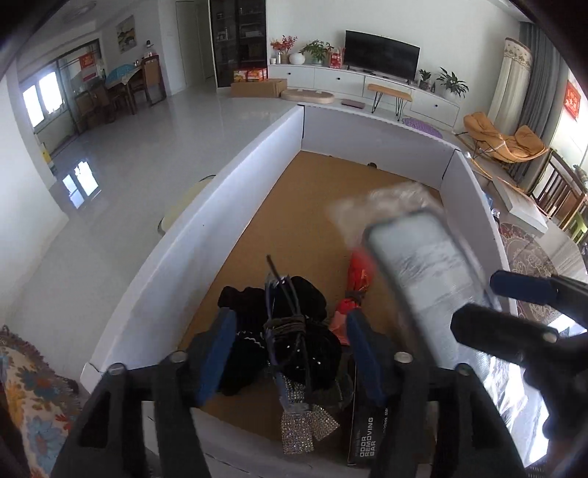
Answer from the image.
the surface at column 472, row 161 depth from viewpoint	1.4 meters
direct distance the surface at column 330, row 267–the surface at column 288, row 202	0.1 meters
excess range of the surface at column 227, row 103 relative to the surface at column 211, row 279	2.0 meters
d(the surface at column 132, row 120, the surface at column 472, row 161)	4.3 meters
